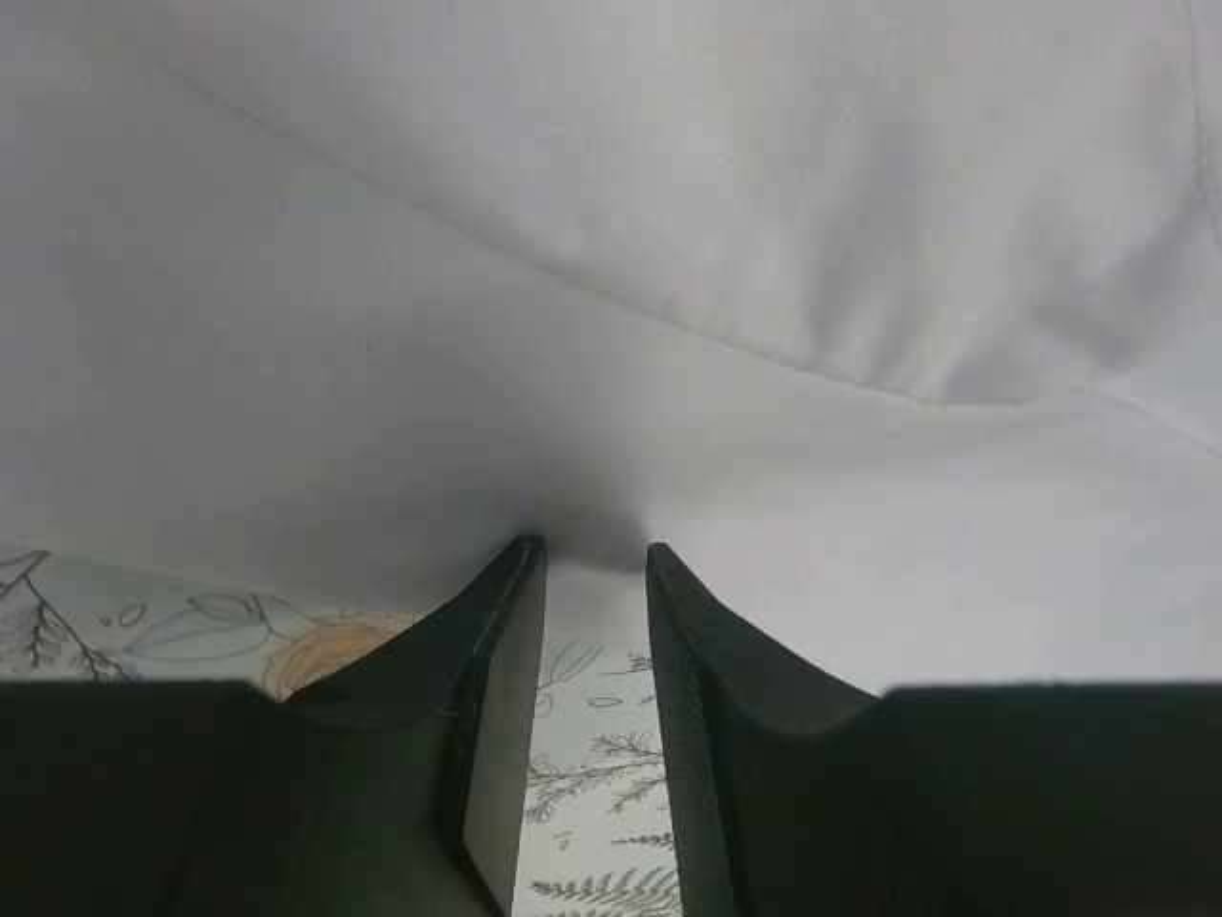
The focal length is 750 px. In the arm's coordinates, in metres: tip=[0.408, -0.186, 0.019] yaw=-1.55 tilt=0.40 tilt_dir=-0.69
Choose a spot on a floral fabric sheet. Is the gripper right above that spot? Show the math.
Floral fabric sheet: at (79, 619)
Spot straight below the gripper: (583, 542)
Error right in the picture ≈ -0.094 m
Error up in the picture ≈ 0.000 m
Picture right, in the arm's axes = (cos(yaw), sin(yaw)) = (cos(-1.55), sin(-1.55)) = (0.021, -1.000)
Picture up, in the arm's axes = (-sin(yaw), cos(yaw)) = (1.000, 0.021)
Move = error right · picture right + error up · picture up = -0.094 · (0.021, -1.000) + 0.000 · (1.000, 0.021) = (-0.002, 0.094) m
Goal = tip + move = (0.408, -0.186) + (-0.002, 0.094) = (0.406, -0.092) m
Length of the move = √((-0.002)² + 0.094²) = 0.094 m
Lined up (within 0.02 m)? 0.094 ≥ 0.02, so no
